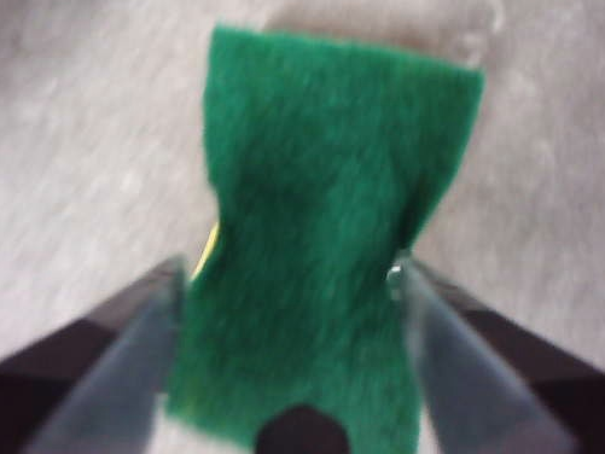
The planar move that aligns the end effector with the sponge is 0.4 inches to the right and 1.1 inches up.
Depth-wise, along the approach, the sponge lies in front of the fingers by 0.7 inches.
